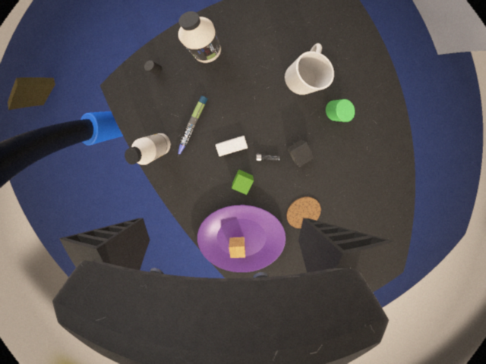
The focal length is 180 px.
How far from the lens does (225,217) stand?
1.432ft

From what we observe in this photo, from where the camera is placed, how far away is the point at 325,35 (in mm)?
286

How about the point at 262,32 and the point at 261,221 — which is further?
the point at 261,221

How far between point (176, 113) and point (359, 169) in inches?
18.54

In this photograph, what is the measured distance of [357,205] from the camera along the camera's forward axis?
0.439 meters

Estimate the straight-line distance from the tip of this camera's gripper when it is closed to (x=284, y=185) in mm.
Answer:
335

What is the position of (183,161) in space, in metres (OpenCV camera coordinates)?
(-0.137, -0.046, 0.396)

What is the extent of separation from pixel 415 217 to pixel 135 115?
110.70 inches

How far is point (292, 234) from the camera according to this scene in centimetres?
46.9

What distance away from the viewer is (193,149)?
38.7 centimetres

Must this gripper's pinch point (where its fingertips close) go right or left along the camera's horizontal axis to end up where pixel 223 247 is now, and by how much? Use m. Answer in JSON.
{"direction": "left", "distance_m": 0.041}

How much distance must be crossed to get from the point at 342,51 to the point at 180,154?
460mm

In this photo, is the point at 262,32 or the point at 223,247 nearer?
the point at 262,32

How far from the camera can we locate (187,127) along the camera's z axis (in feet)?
1.167

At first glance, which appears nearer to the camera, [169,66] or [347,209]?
[169,66]

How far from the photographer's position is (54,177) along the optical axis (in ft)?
4.366

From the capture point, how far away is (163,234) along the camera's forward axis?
154.1 centimetres

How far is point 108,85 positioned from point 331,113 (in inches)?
21.25

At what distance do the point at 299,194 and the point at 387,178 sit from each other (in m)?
0.289

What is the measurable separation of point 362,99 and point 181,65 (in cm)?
43.4

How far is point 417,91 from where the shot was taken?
39.83 inches

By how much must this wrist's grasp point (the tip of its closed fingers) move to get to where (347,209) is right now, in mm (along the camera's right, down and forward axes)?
(307, 46, 341)

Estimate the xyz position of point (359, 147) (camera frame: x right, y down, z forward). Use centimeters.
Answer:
(29.4, -8.7, 38.1)

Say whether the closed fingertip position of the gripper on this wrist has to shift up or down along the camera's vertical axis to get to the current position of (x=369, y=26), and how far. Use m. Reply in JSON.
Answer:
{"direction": "up", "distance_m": 0.444}

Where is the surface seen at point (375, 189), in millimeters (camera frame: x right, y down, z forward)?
(385, 21, 422)
